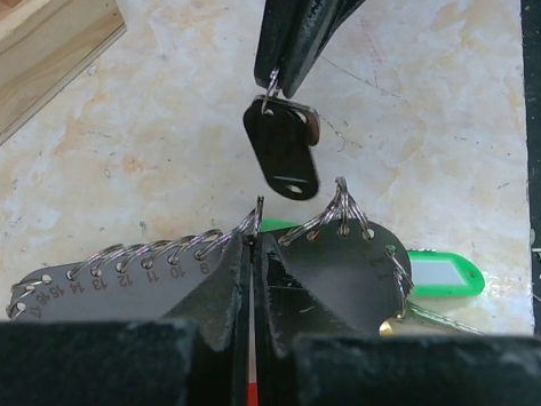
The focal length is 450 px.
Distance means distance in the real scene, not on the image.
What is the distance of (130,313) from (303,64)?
102 millimetres

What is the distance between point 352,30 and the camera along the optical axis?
0.281m

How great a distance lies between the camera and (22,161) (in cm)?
26.1

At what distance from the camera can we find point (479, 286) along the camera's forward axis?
0.193 meters

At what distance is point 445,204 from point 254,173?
0.098m

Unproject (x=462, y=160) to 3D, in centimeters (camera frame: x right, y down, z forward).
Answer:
(9.8, -2.2, 23.2)

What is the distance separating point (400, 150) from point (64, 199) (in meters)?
0.186

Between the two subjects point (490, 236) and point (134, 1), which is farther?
point (134, 1)

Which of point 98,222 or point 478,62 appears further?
point 478,62

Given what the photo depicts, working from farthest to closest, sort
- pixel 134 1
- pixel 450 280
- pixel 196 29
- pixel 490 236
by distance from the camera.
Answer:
pixel 134 1 > pixel 196 29 > pixel 490 236 > pixel 450 280

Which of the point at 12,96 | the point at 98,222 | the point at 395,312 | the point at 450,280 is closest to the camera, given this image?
the point at 395,312

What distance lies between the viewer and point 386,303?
0.500 feet

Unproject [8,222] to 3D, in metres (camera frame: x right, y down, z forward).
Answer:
(-0.147, 0.011, 0.243)

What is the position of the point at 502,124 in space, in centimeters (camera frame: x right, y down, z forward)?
(12.3, -4.2, 23.9)

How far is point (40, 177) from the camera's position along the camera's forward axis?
0.254 meters

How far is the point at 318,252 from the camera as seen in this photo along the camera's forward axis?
152mm

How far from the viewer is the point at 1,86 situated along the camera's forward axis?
0.820 feet

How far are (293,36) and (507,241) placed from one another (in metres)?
0.150

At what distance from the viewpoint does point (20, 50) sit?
0.247 metres

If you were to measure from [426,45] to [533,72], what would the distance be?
67 millimetres

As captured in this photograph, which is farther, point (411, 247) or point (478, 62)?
point (478, 62)

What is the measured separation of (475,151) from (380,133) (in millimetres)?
49

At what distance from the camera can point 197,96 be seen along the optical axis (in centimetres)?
27.0
